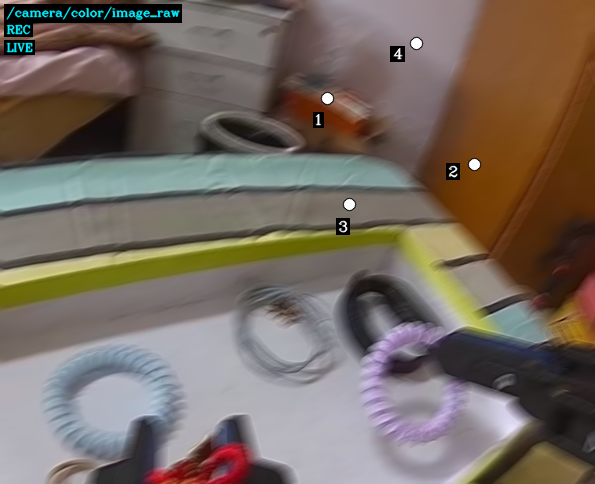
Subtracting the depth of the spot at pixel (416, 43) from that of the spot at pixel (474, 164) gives -28 cm.
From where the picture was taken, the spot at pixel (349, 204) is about 37 cm away.
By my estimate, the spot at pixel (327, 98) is 139 cm from the camera.
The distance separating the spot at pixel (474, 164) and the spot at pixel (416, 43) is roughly 58 cm.
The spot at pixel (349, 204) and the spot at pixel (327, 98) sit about 112 cm from each other.
